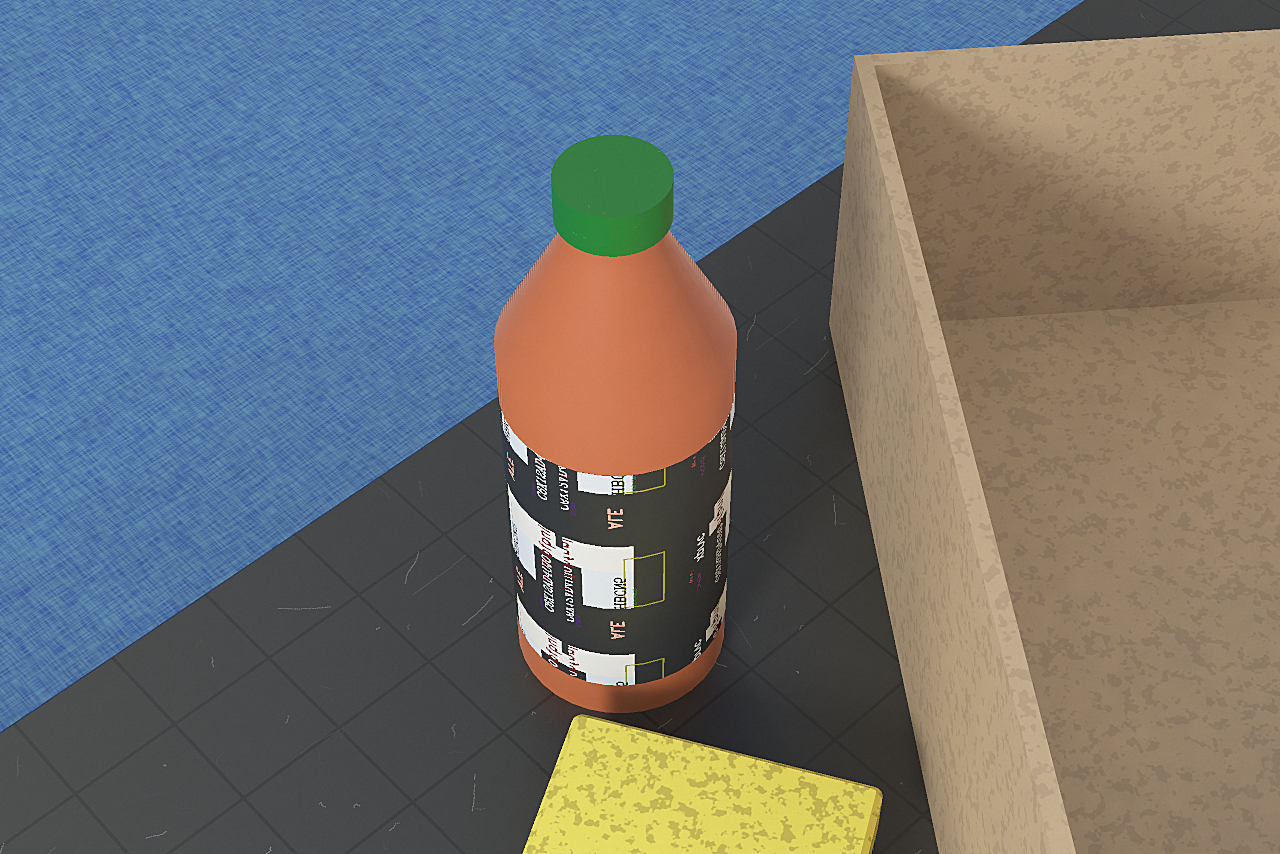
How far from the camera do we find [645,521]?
0.555m

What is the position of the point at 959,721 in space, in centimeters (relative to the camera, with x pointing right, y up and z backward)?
(8.5, -7.8, -55.0)

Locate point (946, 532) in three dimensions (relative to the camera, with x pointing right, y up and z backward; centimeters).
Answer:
(8.2, -2.8, -54.9)

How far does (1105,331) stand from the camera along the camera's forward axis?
0.723m

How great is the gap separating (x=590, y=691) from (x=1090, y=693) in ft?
0.496

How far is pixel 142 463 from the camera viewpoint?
155.3 cm

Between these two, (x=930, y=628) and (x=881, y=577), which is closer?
(x=930, y=628)

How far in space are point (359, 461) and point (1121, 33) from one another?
33.25 inches

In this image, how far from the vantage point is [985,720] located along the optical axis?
51.7cm

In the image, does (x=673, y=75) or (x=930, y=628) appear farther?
(x=673, y=75)

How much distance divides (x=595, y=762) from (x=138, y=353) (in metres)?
1.124

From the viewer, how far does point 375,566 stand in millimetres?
661

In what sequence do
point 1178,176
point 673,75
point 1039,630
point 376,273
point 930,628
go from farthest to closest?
point 673,75 → point 376,273 → point 1178,176 → point 1039,630 → point 930,628

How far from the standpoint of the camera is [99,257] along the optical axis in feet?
5.572

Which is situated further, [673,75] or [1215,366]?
[673,75]

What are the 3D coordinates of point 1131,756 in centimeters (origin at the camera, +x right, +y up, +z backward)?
(14.5, -9.7, -61.0)

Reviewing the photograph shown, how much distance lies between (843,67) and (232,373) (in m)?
0.622

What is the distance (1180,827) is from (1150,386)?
0.172 meters

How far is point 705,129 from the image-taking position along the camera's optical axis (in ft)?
5.903

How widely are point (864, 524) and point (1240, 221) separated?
0.554 ft

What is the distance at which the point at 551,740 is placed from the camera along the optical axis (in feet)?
2.028

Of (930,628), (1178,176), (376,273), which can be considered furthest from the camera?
(376,273)

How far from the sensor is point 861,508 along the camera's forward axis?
676 mm
